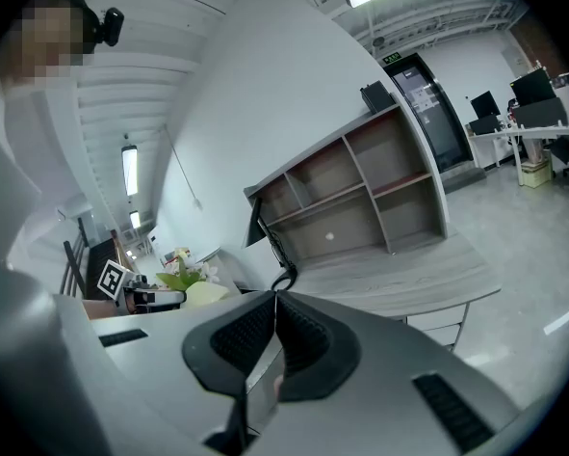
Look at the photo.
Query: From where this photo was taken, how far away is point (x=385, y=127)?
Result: 48.4 cm
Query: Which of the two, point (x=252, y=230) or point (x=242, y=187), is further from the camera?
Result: point (x=242, y=187)
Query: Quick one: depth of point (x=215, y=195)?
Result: 132.6 cm
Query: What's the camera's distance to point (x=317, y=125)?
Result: 63.7 cm
